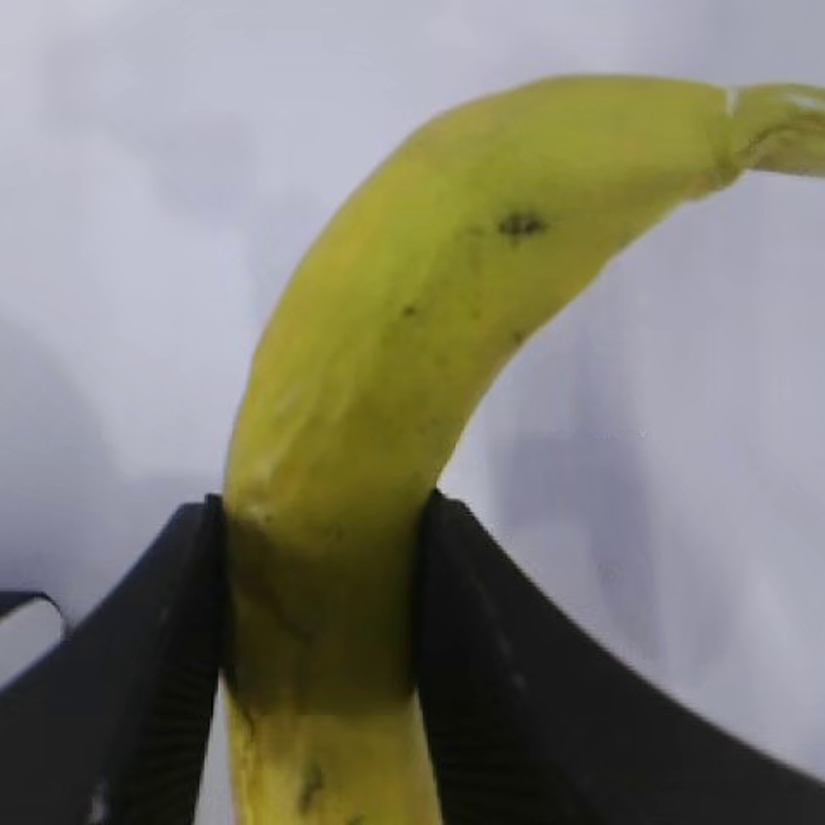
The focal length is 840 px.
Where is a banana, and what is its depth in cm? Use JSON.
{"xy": [506, 201], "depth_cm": 10.1}
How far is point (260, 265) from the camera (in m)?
0.265
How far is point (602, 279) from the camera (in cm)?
24.5
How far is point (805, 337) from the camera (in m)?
0.233
